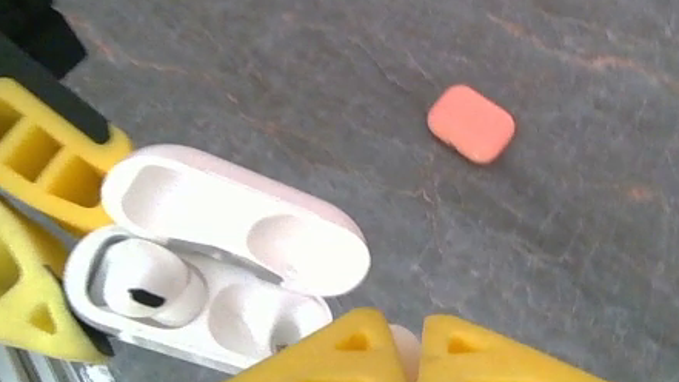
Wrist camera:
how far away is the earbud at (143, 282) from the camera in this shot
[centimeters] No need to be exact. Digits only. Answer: 12
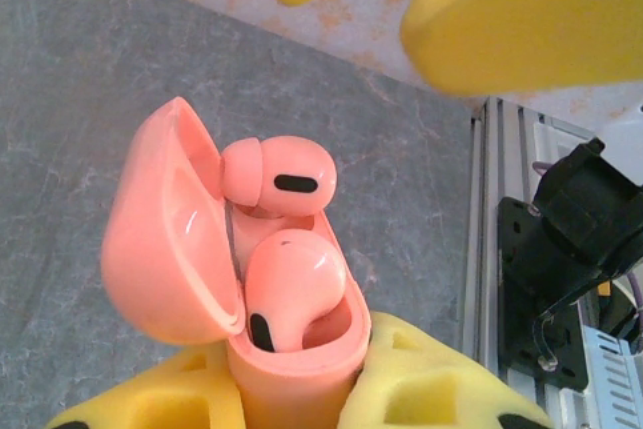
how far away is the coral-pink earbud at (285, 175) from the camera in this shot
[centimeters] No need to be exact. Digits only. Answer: 9
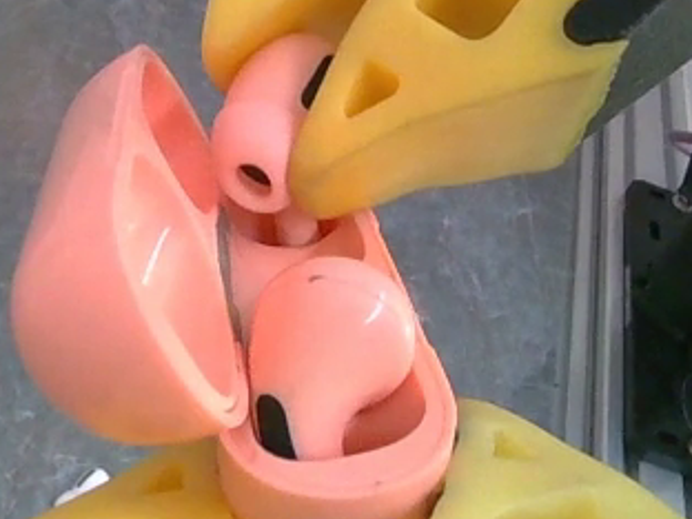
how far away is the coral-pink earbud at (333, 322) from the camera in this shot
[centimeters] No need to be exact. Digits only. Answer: 7
